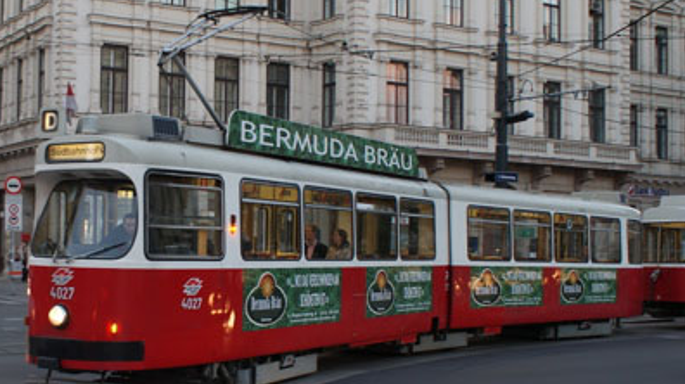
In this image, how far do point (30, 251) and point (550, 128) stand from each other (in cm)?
3556

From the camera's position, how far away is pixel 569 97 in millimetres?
44308

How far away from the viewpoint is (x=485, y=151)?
40.6m

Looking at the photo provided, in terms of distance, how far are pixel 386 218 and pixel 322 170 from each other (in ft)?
6.45

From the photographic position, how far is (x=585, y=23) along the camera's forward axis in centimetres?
4457

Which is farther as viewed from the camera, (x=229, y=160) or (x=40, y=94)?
(x=40, y=94)

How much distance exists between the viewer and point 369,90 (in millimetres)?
38219

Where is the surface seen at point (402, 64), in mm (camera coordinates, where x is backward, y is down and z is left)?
(-39492, -4879, -2254)

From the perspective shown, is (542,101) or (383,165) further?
(542,101)

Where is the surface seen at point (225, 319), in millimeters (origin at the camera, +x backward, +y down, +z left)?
(-11499, 1463, 1342)

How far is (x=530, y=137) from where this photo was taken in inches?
1663

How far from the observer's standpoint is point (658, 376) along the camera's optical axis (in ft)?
48.5

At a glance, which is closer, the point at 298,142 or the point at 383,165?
the point at 298,142

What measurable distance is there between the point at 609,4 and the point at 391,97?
12.6 meters

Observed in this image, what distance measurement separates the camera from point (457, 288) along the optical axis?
57.0 ft

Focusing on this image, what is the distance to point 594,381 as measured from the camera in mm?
13978

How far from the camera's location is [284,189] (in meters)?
12.7

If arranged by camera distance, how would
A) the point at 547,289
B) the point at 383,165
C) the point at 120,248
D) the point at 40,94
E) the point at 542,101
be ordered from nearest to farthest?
the point at 120,248 < the point at 383,165 < the point at 547,289 < the point at 40,94 < the point at 542,101

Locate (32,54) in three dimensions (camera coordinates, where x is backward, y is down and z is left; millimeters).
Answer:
(-37264, -5191, 11667)

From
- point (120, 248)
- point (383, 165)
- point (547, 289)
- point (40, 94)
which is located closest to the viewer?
point (120, 248)

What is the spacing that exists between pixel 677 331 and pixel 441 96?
17821 millimetres

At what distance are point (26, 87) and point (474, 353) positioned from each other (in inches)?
1005

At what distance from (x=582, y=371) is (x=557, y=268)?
16.8 ft
